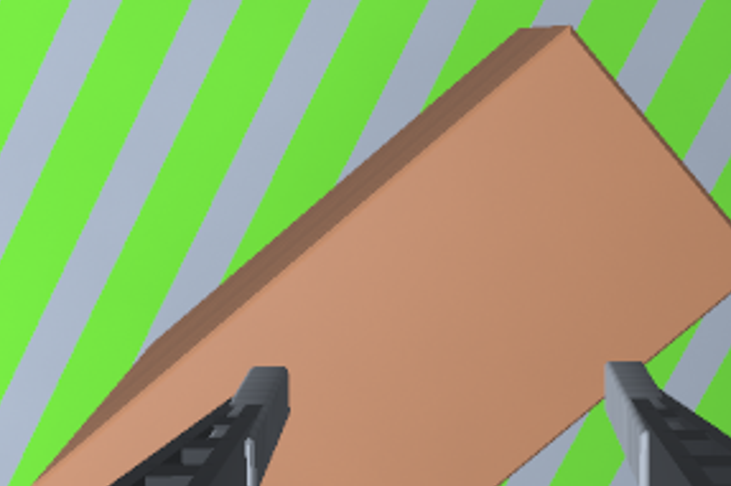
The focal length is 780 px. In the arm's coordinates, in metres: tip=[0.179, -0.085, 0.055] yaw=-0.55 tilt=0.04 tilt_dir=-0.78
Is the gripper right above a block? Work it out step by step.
Block: at (431, 324)
Spot straight below the gripper: (443, 351)
Error right in the image ≈ -0.002 m
Error up in the image ≈ 0.005 m
Image right, in the arm's axes = (cos(yaw), sin(yaw)) = (cos(-0.55), sin(-0.55)) = (0.853, -0.523)
Image up, in the arm's axes = (-sin(yaw), cos(yaw)) = (0.523, 0.853)
Move = error right × image right + error up × image up = -0.002 × (0.853, -0.523) + 0.005 × (0.523, 0.853) = (0.001, 0.005) m
Goal = tip + move = (0.179, -0.085) + (0.001, 0.005) = (0.180, -0.080) m
Length of the move = √(0.001² + 0.005²) = 0.005 m
Lined up (within 0.02 m)? 0.005 < 0.02, so yes
